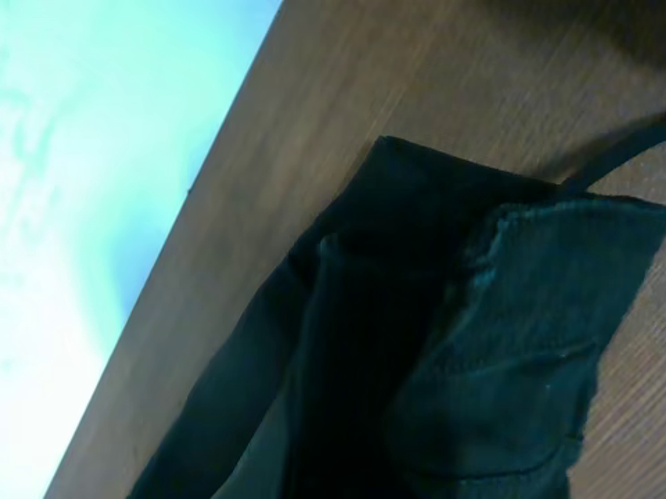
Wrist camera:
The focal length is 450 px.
- For this image, determine the depth of pixel (453, 21).
- 28.8 cm
- Need depth of pixel (242, 198) from the camera.
- 37.4 cm
- What distance is there between pixel (305, 180) and pixel (242, 198)?
- 6.6 cm
- Please tell me the depth of pixel (597, 444) as seen from the camera.
- 23.3 cm
